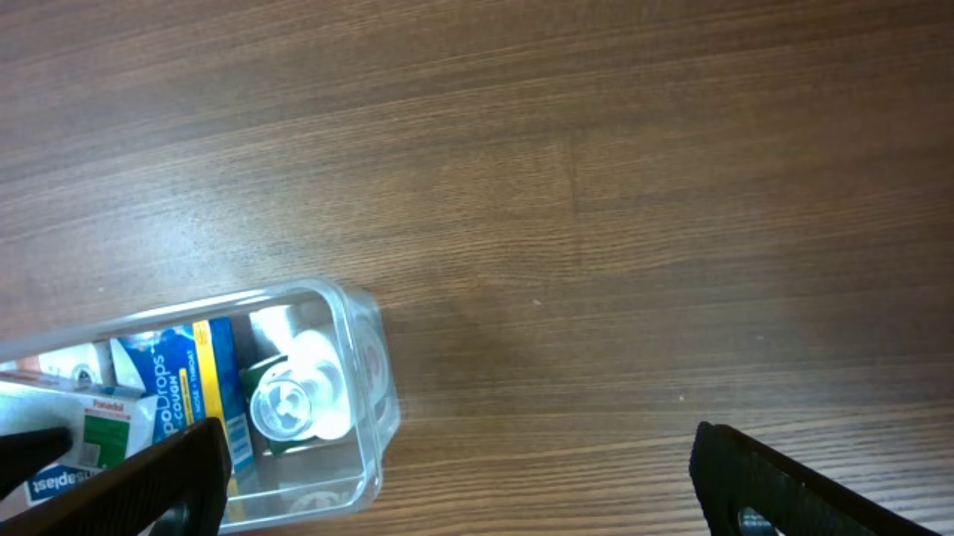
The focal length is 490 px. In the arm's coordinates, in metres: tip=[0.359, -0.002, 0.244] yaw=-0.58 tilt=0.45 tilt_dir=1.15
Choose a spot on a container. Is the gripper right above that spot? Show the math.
Container: at (309, 478)
Going straight down, the gripper lands at: (501, 321)
Offset right in the picture ≈ -0.146 m
Offset up in the picture ≈ -0.122 m
Picture right, in the arm's axes = (cos(yaw), sin(yaw)) = (cos(-0.58), sin(-0.58)) = (0.836, -0.548)
Picture up, in the arm's axes = (-sin(yaw), cos(yaw)) = (0.548, 0.836)
Move = offset right × picture right + offset up × picture up = -0.146 × (0.836, -0.548) + (-0.122) × (0.548, 0.836) = (-0.189, -0.022) m
Goal = tip + move = (0.359, -0.002) + (-0.189, -0.022) = (0.170, -0.024) m
Length of the move = √((-0.189)² + (-0.022)²) = 0.190 m
Lined up (within 0.02 m)? 0.190 ≥ 0.02, so no
